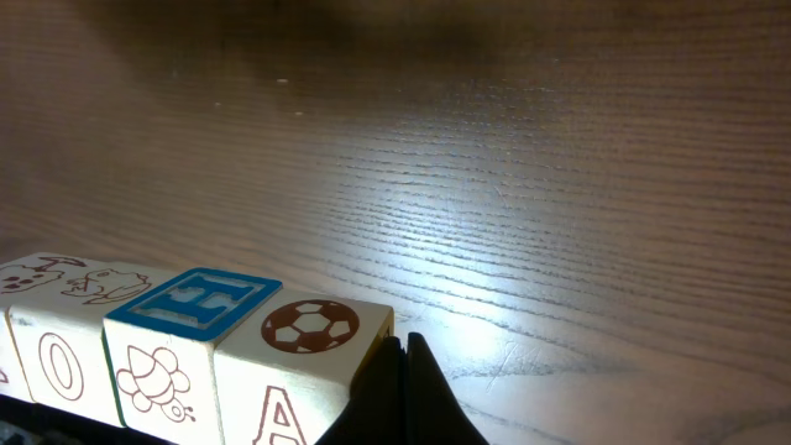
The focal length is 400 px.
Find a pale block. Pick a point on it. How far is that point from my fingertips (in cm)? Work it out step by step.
Where the fingertips would meet: pixel (391, 368), depth ≈ 9.5 cm
Pale block: pixel (83, 286), depth ≈ 11.3 cm
Forward = object depth − fingertip depth = 11.3 − 9.5 = 1.8 cm
Right of the fingertips ≈ -8.8 cm
Down from the fingertips ≈ -1.6 cm
Total distance = √(forward² + right² + down²) = √(1.8² + (-8.8)² + (-1.6)²) = 9.1 cm
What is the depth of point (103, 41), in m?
0.228
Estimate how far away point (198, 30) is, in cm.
20.7
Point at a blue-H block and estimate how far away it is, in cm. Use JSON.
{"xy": [193, 308], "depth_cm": 10.1}
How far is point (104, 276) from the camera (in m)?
0.119
